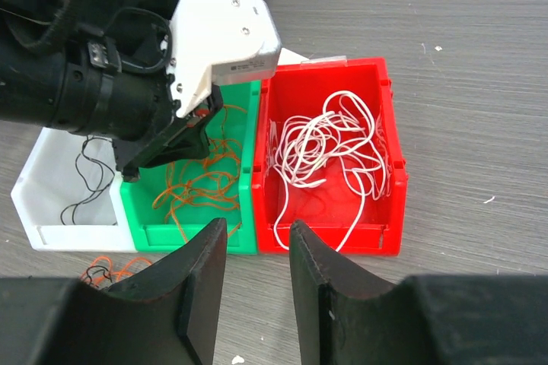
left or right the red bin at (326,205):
right
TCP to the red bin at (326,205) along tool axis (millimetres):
116
